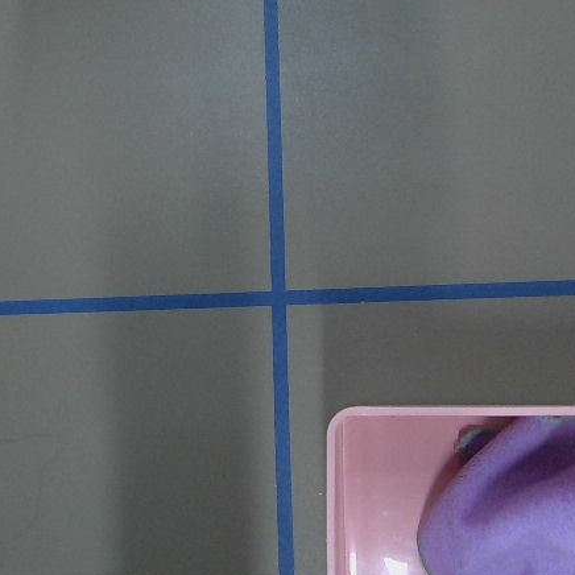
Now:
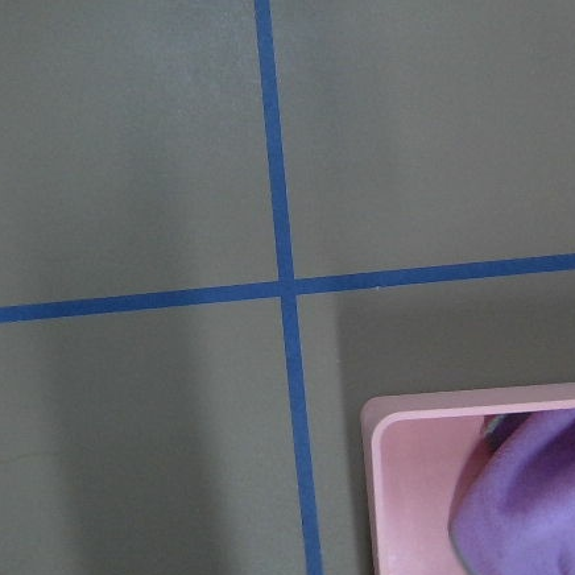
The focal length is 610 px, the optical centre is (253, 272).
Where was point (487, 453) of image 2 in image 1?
[457, 466]
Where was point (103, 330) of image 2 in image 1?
[109, 326]
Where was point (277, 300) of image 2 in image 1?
[268, 308]
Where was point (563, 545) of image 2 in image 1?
[526, 562]
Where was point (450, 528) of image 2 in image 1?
[418, 537]
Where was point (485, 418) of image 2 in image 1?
[459, 433]
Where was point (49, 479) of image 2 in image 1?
[50, 459]
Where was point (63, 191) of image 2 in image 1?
[84, 200]
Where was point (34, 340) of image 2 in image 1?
[48, 332]
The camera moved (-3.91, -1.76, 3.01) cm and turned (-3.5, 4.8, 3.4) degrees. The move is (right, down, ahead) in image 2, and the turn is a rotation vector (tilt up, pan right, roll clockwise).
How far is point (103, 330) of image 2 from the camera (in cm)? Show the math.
Same point in image 1: (109, 326)
Lens distortion: small
Corrected for the turn = (109, 326) rotated by (3.5, -4.8, -3.4) degrees = (57, 300)
Disparity in x = 57 - 103 = -46 px
Pixels from centre = 57 - 253 = -196 px
Depth = (focal length · move right - pixels from centre · move ahead) / disparity = (610 · (-3.91) - (-196) · 3.01) / (-46) = (-2385.1 - (-589.96)) / (-46) = -1795.14 / (-46) = 39.0 cm
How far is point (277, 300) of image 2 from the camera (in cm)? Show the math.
Same point in image 1: (268, 308)
Lens distortion: small
Corrected for the turn = (268, 308) rotated by (3.5, -4.8, -3.4) degrees = (218, 271)
Disparity in x = 218 - 277 = -59 px
Pixels from centre = 218 - 253 = -35 px
Depth = (focal length · move right - pixels from centre · move ahead) / disparity = (610 · (-3.91) - (-35) · 3.01) / (-59) = (-2385.1 - (-105.35)) / (-59) = -2279.75 / (-59) = 38.6 cm
